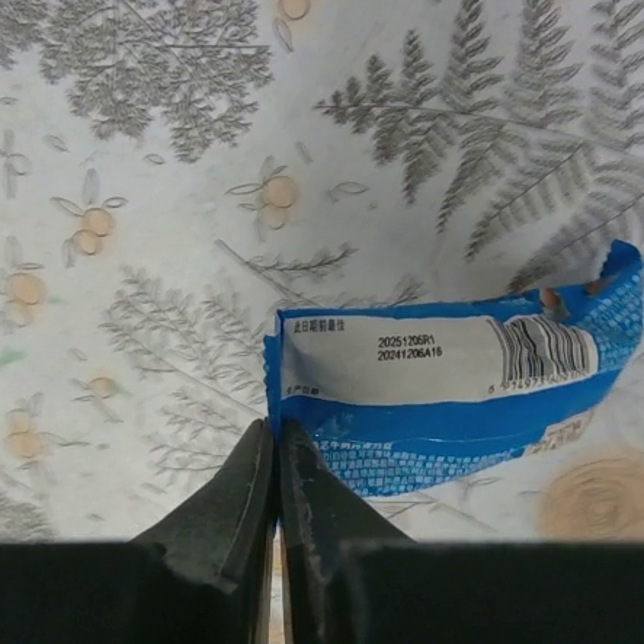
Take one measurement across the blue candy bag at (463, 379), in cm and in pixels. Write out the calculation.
Actual size ≈ 4.3 cm
Edges: (448, 303), (482, 468)
Size in the image = √((482 - 448)² + (468 - 303)²) = 168 px
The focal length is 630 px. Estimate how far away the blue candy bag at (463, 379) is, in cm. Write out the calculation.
Depth = focal length · actual size / size in the image = 630 · 4.3 / 168 = 16.1 cm
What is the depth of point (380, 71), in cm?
18.1
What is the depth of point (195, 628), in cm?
4.4
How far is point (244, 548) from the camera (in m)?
0.076
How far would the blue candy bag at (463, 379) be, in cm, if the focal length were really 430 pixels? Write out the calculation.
Depth = focal length · actual size / size in the image = 430 · 4.3 / 168 = 11.0 cm
